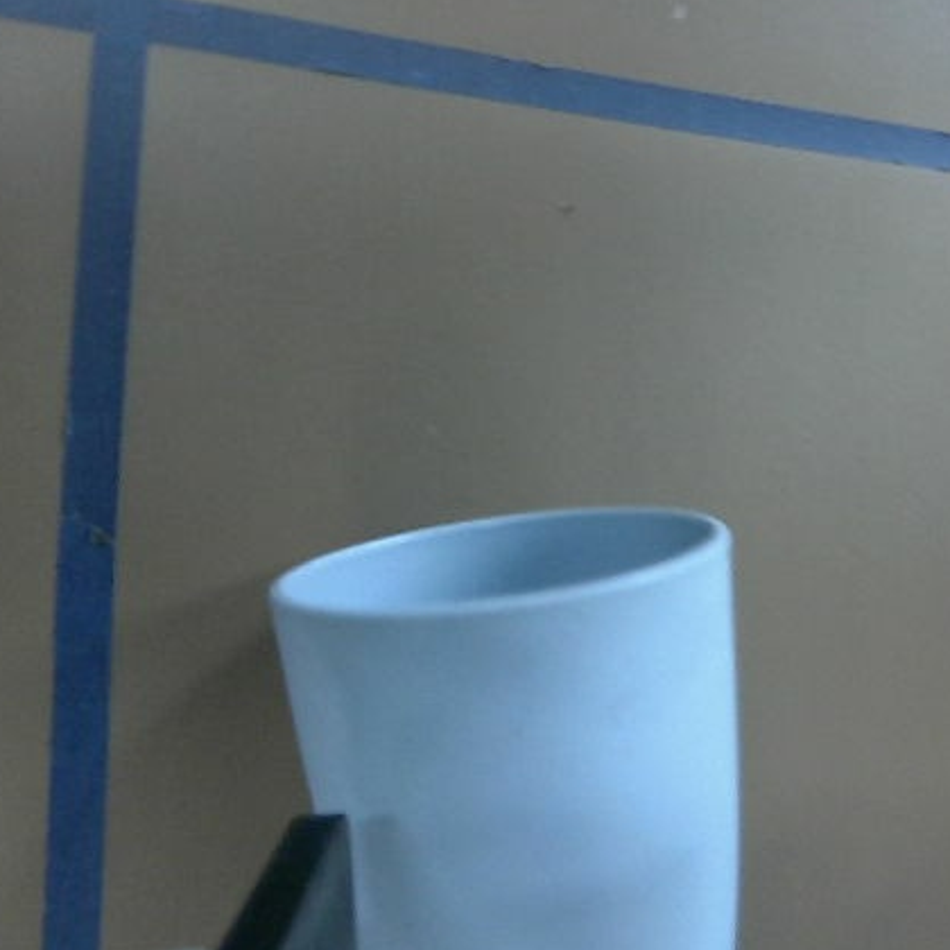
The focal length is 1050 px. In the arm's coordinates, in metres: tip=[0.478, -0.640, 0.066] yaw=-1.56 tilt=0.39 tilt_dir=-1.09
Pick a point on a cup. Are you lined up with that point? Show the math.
Cup: at (514, 688)
Spot straight below the gripper: (662, 832)
Gap right in the picture ≈ -0.024 m
Gap up in the picture ≈ 0.024 m
Picture right, in the arm's axes = (cos(yaw), sin(yaw)) = (cos(-1.56), sin(-1.56)) = (0.011, -1.000)
Picture up, in the arm's axes = (-sin(yaw), cos(yaw)) = (1.000, 0.011)
Move = gap right × picture right + gap up × picture up = -0.024 × (0.011, -1.000) + 0.024 × (1.000, 0.011) = (0.024, 0.024) m
New position = tip + move = (0.478, -0.640) + (0.024, 0.024) = (0.502, -0.616) m
Length of the move = √(0.024² + 0.024²) = 0.034 m
Lined up (within 0.02 m)? 0.034 ≥ 0.02, so no
